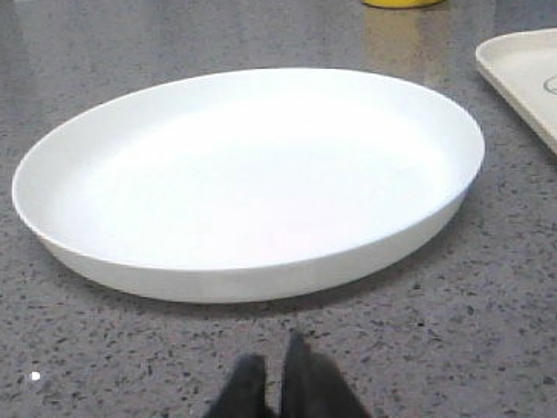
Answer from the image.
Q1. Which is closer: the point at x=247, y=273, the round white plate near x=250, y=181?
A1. The point at x=247, y=273 is the nearer one.

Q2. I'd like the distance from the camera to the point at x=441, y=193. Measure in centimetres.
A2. Roughly 28.6 centimetres from the viewpoint.

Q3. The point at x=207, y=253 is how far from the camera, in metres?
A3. 0.269 metres, roughly.

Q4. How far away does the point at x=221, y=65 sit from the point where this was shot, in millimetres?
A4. Depth: 478 millimetres.

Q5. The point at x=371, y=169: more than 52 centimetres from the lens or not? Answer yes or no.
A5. no

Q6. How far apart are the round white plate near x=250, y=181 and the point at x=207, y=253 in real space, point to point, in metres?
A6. Close to 0.060 metres.

